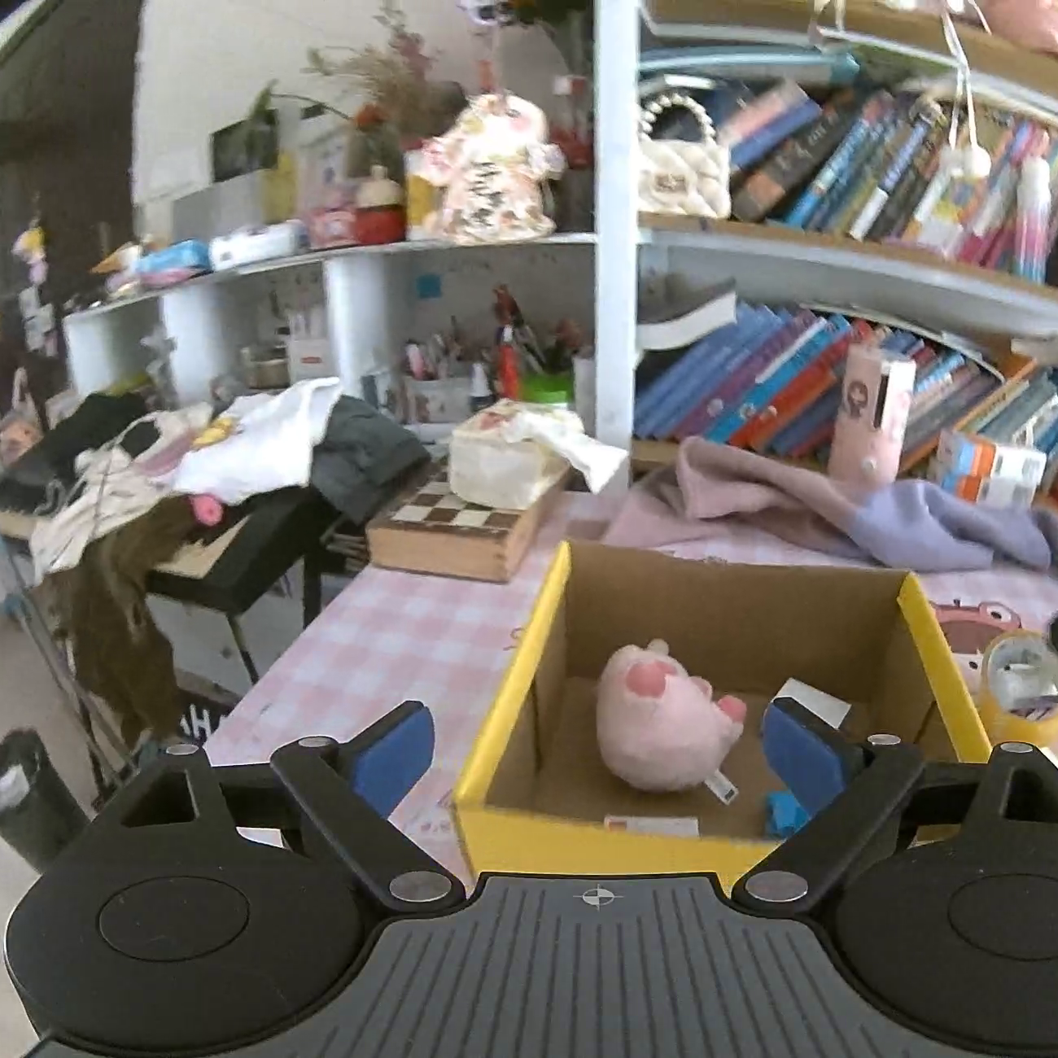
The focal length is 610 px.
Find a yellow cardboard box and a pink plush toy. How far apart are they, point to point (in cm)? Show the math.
Yellow cardboard box: at (854, 633), depth ≈ 38.4 cm
Pink plush toy: at (664, 736), depth ≈ 31.7 cm
Offset across the image ≈ 14.4 cm
Depth offset = 38.4 − 31.7 = 6.7 cm
Total distance = √(offset across the image² + depth offset²) = √(14.4² + 6.7²) = 15.9 cm
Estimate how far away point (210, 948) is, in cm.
4.3
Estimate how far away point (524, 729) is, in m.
0.300
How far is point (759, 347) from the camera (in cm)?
67.8
